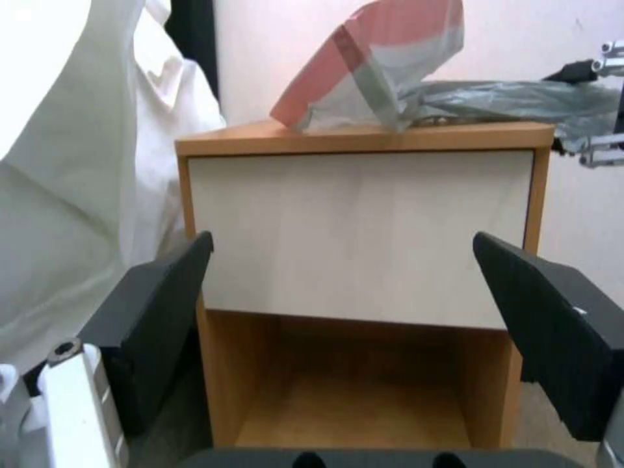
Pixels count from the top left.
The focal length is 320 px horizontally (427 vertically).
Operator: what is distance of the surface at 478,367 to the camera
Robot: 45 cm
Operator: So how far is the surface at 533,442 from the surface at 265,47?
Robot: 76 cm
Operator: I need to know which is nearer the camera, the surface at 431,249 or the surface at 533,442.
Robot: The surface at 431,249
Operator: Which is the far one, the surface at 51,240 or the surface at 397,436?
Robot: The surface at 397,436
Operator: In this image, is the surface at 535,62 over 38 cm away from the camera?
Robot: Yes
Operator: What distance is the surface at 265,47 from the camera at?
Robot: 63 cm
